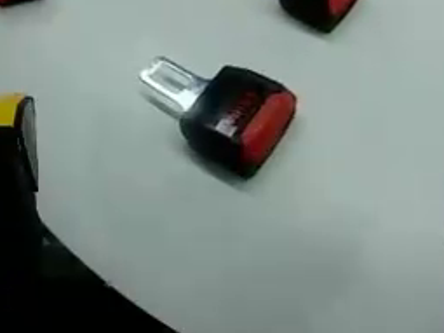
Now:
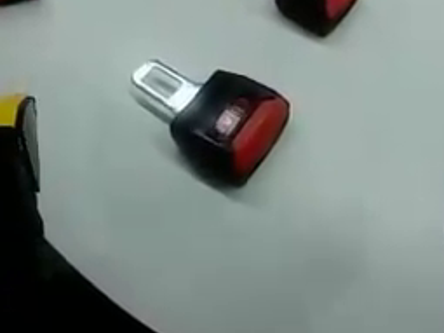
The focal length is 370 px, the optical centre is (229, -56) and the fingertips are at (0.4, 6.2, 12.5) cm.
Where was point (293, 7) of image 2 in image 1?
[297, 6]
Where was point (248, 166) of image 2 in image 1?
[256, 160]
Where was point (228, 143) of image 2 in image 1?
[237, 138]
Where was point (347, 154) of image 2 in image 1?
[351, 147]
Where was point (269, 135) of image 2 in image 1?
[276, 128]
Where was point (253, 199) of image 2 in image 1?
[261, 193]
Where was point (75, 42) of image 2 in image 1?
[82, 41]
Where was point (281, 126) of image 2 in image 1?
[288, 120]
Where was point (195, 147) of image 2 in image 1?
[204, 141]
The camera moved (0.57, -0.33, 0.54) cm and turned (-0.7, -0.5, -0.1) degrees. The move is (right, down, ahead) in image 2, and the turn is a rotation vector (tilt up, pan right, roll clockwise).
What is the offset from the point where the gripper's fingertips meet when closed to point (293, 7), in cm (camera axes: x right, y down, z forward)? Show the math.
In image 1: (297, 6)
Lens distortion: small
Corrected for the turn = (297, 6) rotated by (0.7, 0.5, 0.1) degrees = (300, 2)
Disparity in x = 300 - 293 = 7 px, too small to triangulate
Depth ≈ 24.4 cm
Right of the camera ≈ 4.3 cm
Down from the camera ≈ 4.3 cm
From the fingertips = (right, down, depth) - fingertips = (4.3, 4.3, 24.4) - (0.4, 6.2, 12.5) = (3.9, -1.9, 11.9) cm
Would closing now pinch that exact spot? no
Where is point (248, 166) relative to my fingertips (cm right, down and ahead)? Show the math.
In image 1: (256, 160)
Lens distortion: too large to triangulate
Depth ≈ 15.7 cm
Right of the camera ≈ 0.9 cm
Down from the camera ≈ 10.8 cm
From the fingertips = (right, down, depth) - fingertips = (0.9, 10.8, 15.7) - (0.4, 6.2, 12.5) = (0.5, 4.6, 3.2) cm
Would closing now pinch that exact spot? no
